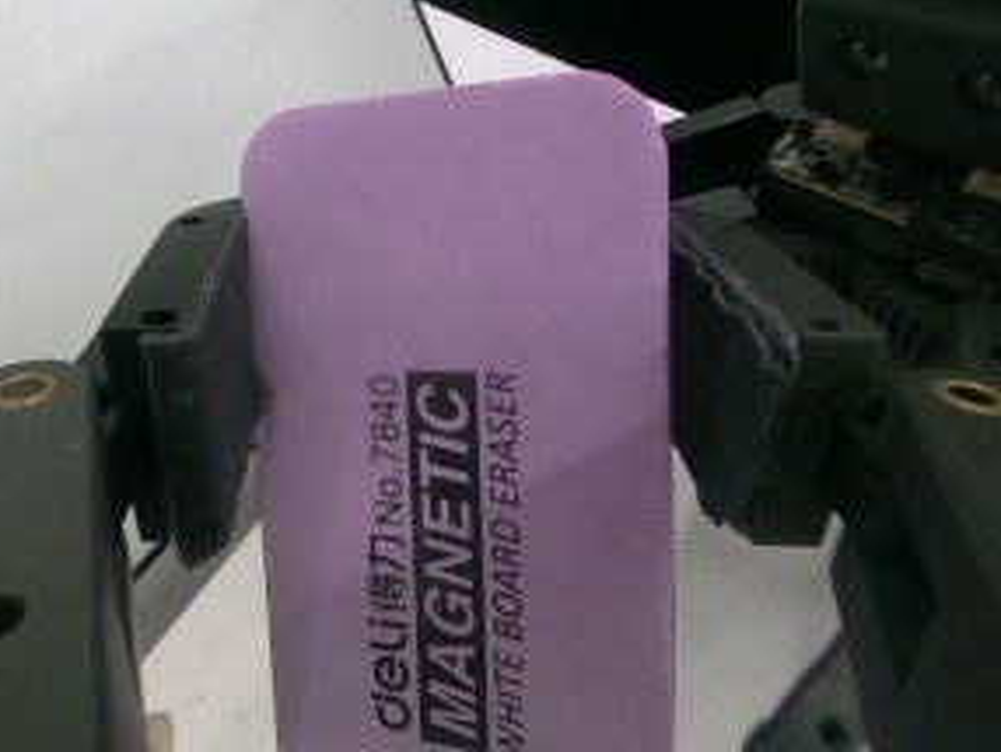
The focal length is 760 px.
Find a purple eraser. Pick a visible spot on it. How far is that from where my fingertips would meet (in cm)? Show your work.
Where the fingertips would meet: pixel (436, 299), depth: about 10.8 cm
Purple eraser: pixel (456, 208), depth: about 9.4 cm
Forward = object depth - fingertip depth = 9.4 - 10.8 = -1.4 cm
Right of the fingertips: about 0.2 cm
Down from the fingertips: about -1.1 cm
Total distance = sqrt(forward^2 + right^2 + down^2) = sqrt((-1.4)^2 + 0.2^2 + (-1.1)^2) = 1.8 cm
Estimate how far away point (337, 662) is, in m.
0.104
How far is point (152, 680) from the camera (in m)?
0.194
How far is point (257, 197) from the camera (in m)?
0.100
